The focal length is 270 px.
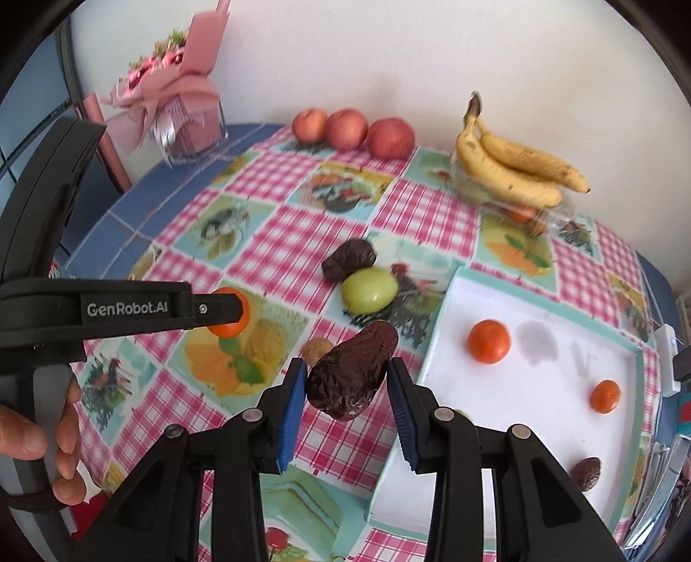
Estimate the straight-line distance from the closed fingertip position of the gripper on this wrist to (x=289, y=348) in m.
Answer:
0.115

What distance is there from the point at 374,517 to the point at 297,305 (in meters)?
0.203

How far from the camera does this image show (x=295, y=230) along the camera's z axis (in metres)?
0.306

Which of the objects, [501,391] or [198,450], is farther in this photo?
[501,391]

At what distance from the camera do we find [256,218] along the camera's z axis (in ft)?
1.057

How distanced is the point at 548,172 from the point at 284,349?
0.392 meters

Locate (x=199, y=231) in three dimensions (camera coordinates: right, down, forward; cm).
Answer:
(-20.0, -9.0, 31.9)

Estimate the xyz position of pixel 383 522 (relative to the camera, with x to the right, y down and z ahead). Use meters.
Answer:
(0.030, 0.173, 0.148)

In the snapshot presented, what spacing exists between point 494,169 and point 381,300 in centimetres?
22.3

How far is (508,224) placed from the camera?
0.301m

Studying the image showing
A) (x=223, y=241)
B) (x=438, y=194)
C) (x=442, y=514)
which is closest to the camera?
(x=442, y=514)

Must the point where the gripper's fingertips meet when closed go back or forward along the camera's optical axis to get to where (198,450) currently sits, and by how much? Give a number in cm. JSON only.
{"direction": "back", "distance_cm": 6.6}

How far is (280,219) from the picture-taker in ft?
1.041

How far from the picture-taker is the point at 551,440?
6.37 inches

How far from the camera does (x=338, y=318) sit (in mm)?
245

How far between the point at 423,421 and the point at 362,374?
0.039 m

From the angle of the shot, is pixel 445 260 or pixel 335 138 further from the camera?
pixel 335 138

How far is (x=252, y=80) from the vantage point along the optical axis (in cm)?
42.0

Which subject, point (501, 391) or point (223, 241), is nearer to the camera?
point (501, 391)

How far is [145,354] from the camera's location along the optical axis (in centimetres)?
22.8

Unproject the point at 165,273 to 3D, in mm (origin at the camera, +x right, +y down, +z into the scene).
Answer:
(-231, -31, 285)

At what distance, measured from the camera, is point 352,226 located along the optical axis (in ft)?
0.988

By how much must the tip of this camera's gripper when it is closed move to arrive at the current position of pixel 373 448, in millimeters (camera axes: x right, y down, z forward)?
(22, 82, 55)

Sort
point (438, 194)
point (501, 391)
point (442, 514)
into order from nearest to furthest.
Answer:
1. point (442, 514)
2. point (501, 391)
3. point (438, 194)

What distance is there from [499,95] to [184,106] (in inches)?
19.68

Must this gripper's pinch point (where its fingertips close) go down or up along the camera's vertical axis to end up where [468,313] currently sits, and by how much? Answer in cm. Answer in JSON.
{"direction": "up", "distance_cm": 2.1}

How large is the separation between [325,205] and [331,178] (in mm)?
59
